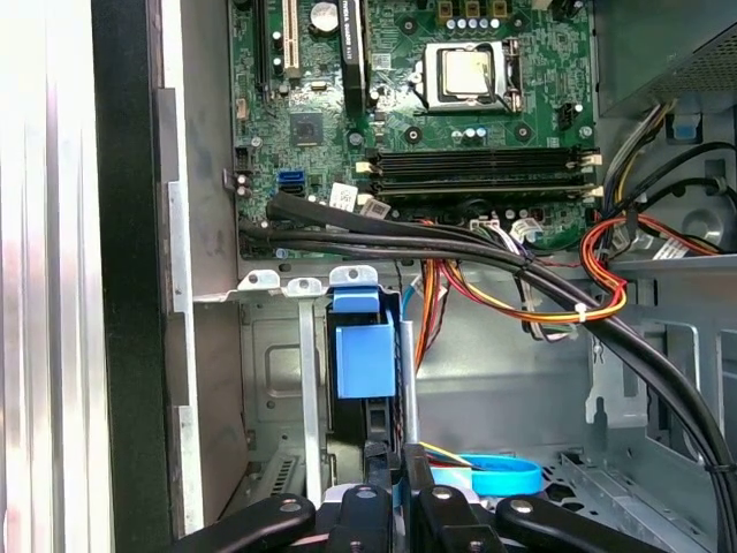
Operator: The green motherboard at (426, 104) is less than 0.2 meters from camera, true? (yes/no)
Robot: No
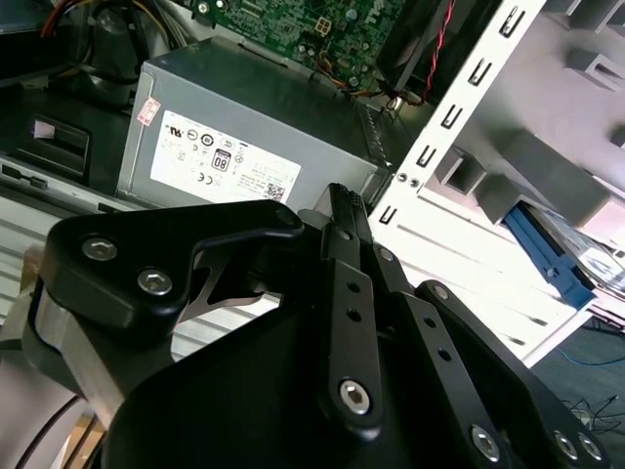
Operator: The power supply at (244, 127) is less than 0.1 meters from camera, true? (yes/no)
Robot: No
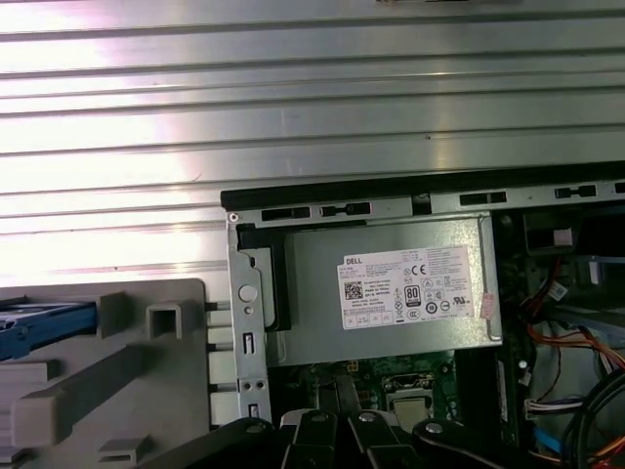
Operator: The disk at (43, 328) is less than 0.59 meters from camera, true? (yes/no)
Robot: Yes
